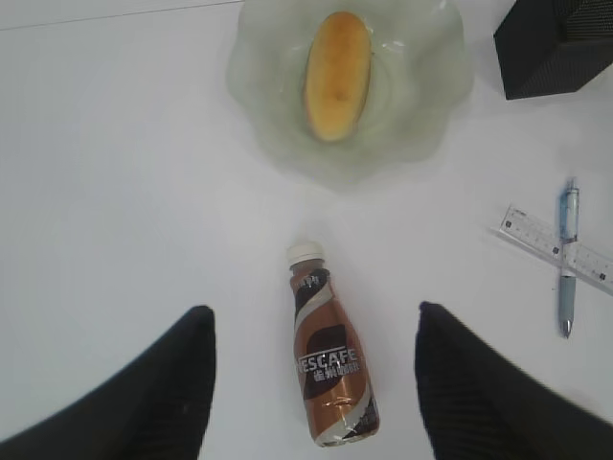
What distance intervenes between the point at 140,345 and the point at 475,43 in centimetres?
44.1

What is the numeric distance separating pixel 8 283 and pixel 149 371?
0.44 metres

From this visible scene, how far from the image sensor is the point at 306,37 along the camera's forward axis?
1.543ft

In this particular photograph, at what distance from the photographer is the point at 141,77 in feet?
1.58

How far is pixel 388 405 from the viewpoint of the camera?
0.42 meters

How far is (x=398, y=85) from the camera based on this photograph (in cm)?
47.4

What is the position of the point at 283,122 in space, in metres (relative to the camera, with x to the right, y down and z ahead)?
(-0.023, -0.089, 0.457)

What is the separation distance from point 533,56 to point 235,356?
1.228ft

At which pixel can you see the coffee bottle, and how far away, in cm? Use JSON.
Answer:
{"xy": [326, 347], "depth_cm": 38.1}

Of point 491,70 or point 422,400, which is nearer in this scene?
point 422,400

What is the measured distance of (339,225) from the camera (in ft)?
1.48

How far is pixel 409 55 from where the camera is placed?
0.47m

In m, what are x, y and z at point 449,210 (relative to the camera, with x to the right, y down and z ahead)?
(0.137, -0.004, 0.454)

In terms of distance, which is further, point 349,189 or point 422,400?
point 349,189

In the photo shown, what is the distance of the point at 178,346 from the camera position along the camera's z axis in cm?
9.5

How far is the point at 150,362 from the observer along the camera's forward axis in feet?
0.29

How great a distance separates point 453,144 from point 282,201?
178mm

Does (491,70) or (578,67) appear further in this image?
(491,70)
